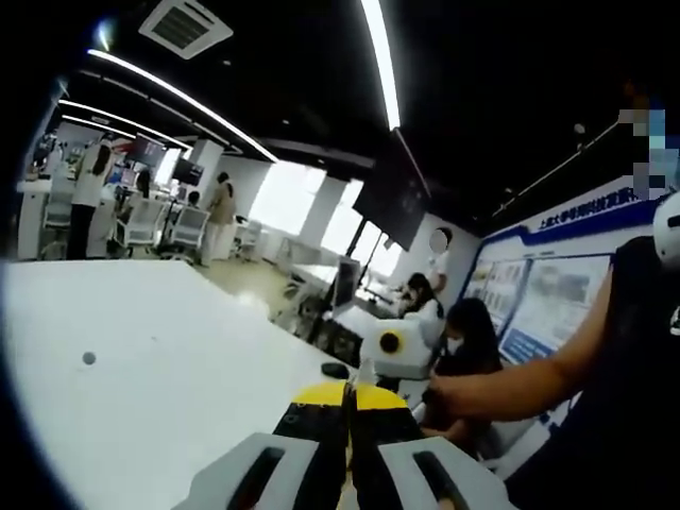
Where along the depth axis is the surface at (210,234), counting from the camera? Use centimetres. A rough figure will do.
around 298 centimetres
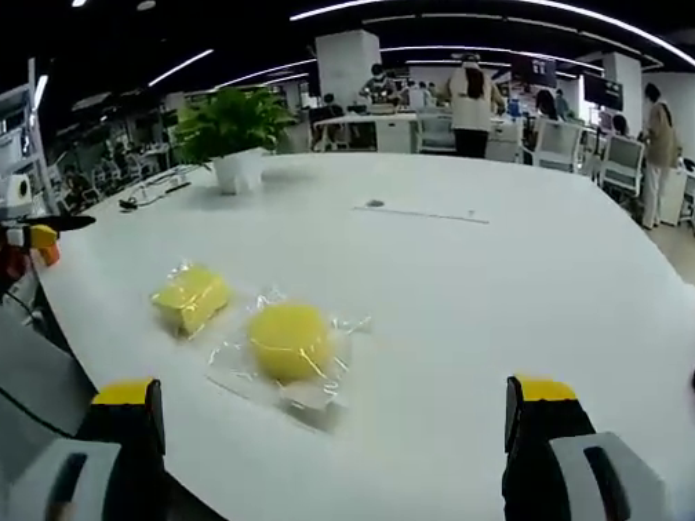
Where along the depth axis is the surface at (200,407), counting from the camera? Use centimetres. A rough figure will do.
around 23 centimetres
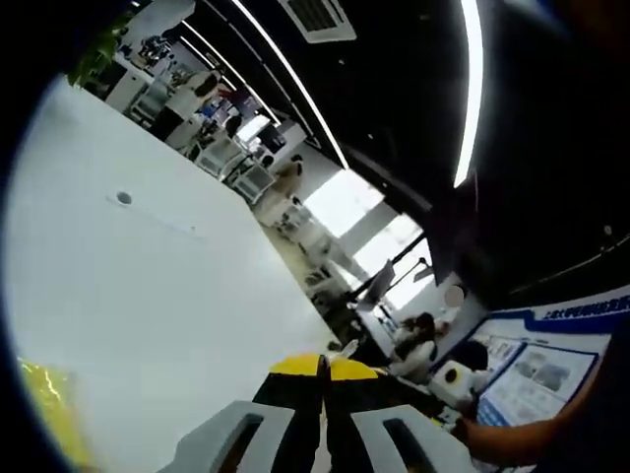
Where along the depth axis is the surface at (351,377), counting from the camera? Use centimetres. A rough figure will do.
around 8 centimetres
